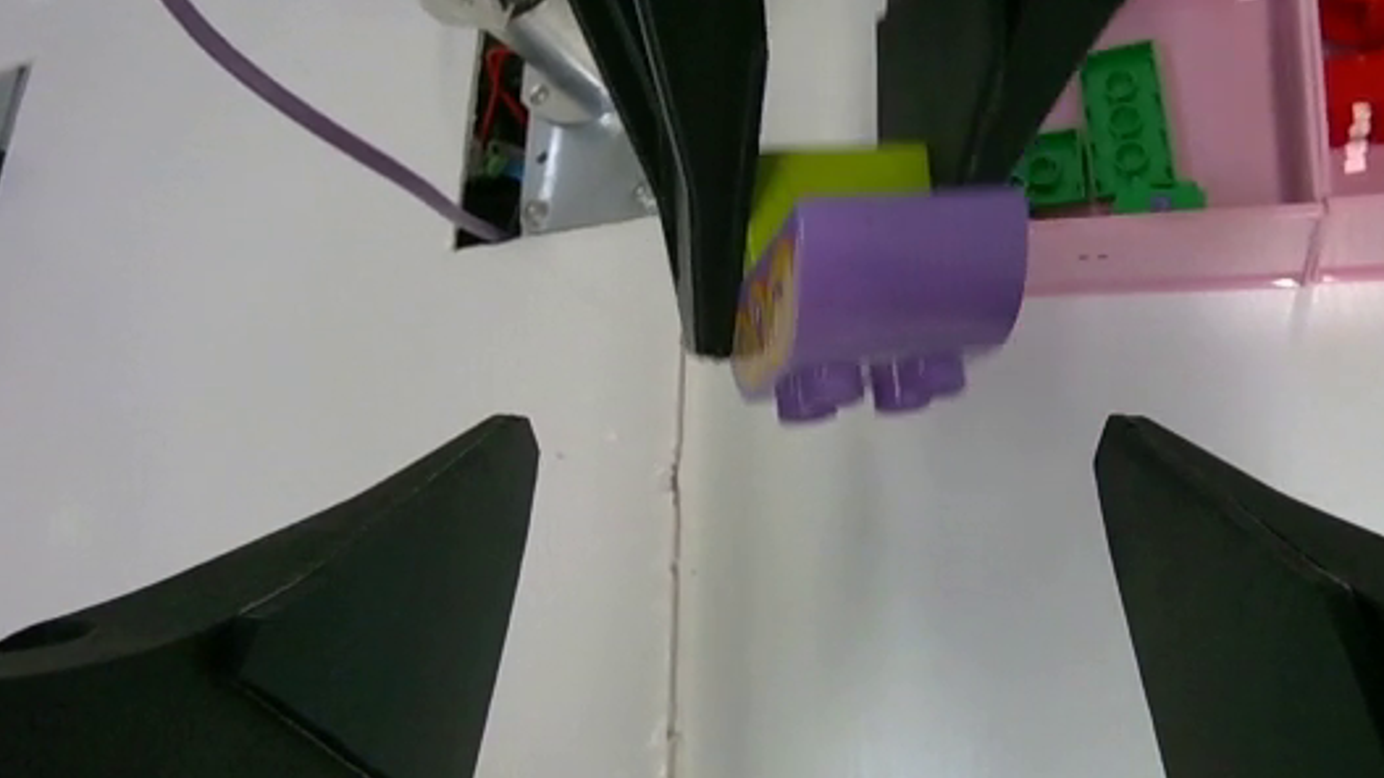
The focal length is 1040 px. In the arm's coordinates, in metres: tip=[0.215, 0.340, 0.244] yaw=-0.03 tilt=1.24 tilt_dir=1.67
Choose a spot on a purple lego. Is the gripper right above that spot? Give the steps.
Purple lego: pixel (886, 287)
Where the gripper would land: (814, 445)
Error right in the picture ≈ 0.017 m
Error up in the picture ≈ 0.017 m
Picture right, in the arm's axes = (cos(yaw), sin(yaw)) = (cos(-0.03), sin(-0.03)) = (1.000, -0.030)
Picture up, in the arm's axes = (-sin(yaw), cos(yaw)) = (0.030, 1.000)
Move = error right * picture right + error up * picture up = 0.017 * (1.000, -0.030) + 0.017 * (0.030, 1.000) = (0.018, 0.016) m
Target = tip + move = (0.215, 0.340) + (0.018, 0.016) = (0.233, 0.356) m
Distance to move = sqrt(0.018^2 + 0.016^2) = 0.024 m
Lined up (within 0.02 m)? 0.024 >= 0.02, so no
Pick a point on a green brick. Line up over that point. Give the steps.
Green brick: pixel (1051, 174)
Where the gripper would land: (814, 445)
Error right in the picture ≈ 0.013 m
Error up in the picture ≈ 0.157 m
Picture right, in the arm's axes = (cos(yaw), sin(yaw)) = (cos(-0.03), sin(-0.03)) = (1.000, -0.030)
Picture up, in the arm's axes = (-sin(yaw), cos(yaw)) = (0.030, 1.000)
Move = error right * picture right + error up * picture up = 0.013 * (1.000, -0.030) + 0.157 * (0.030, 1.000) = (0.018, 0.157) m
Target = tip + move = (0.215, 0.340) + (0.018, 0.157) = (0.233, 0.497) m
Distance to move = sqrt(0.018^2 + 0.157^2) = 0.158 m
Already lined up (within 0.02 m)? 0.158 >= 0.02, so no
